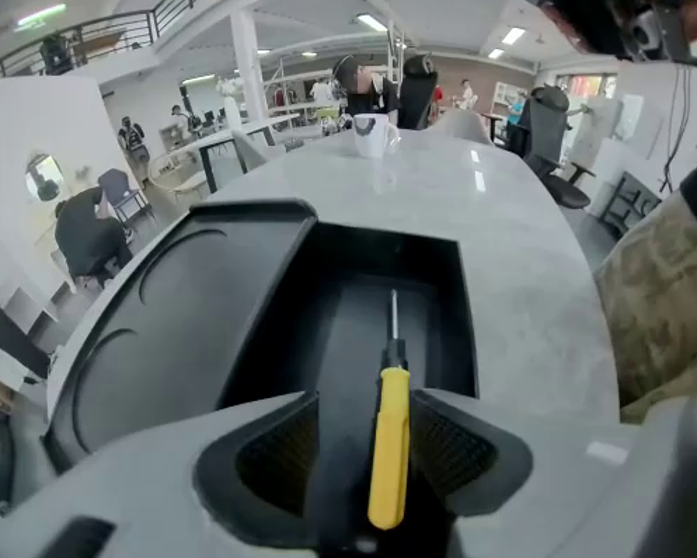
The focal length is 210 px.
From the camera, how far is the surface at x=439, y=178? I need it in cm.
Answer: I'd say 37.3 centimeters.
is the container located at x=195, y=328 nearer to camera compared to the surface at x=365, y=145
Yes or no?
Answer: yes
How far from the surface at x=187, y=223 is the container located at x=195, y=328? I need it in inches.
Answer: 5.3 inches
